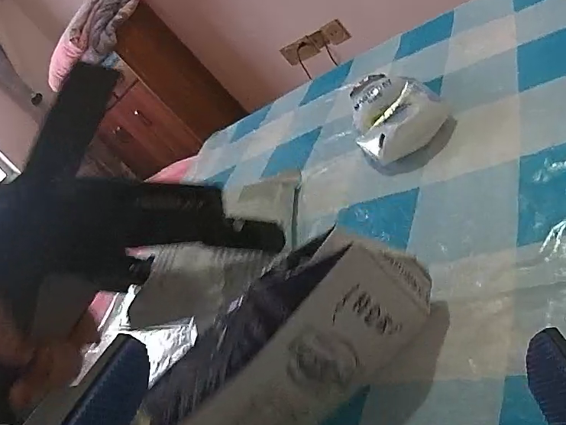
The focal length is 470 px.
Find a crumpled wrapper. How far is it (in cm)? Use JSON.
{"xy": [396, 116], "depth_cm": 27.3}
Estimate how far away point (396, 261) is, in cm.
16.5
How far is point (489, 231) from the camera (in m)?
0.196
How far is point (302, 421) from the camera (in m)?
0.166
